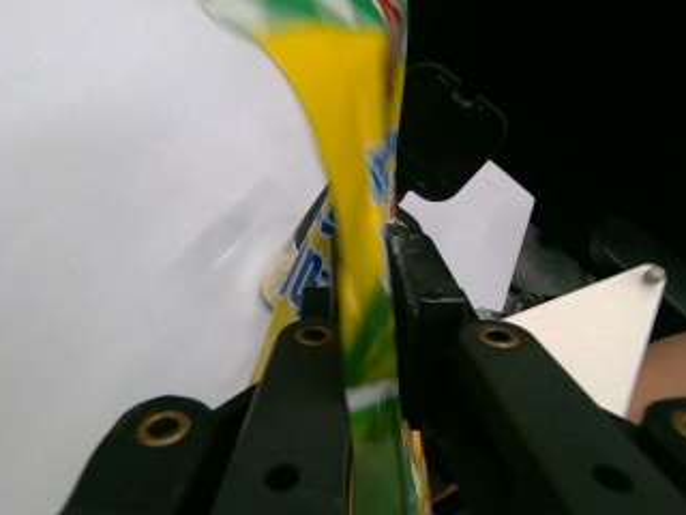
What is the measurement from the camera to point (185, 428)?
2.37 inches

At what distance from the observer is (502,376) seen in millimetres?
66

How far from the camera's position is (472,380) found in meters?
0.07

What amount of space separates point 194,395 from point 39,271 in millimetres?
114

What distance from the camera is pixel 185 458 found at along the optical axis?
0.06m

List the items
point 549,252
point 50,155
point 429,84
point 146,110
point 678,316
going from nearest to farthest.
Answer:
point 429,84 → point 50,155 → point 146,110 → point 678,316 → point 549,252

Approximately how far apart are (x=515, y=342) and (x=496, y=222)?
1.481 feet

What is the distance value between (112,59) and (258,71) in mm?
132

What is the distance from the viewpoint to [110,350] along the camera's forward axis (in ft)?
0.85

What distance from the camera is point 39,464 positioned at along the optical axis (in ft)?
0.71

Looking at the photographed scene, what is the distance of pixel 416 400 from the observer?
8.3cm

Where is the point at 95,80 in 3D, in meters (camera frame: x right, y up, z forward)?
(-0.191, 0.137, 0.352)

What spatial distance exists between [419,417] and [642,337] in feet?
0.35

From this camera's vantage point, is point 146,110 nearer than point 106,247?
No

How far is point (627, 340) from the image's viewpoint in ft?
0.49

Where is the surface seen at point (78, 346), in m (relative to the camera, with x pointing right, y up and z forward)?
(-0.146, -0.049, 0.252)

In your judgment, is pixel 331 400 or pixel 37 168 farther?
pixel 37 168

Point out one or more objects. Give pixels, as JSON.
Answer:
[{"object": "thin yellow pouch", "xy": [359, 162]}]
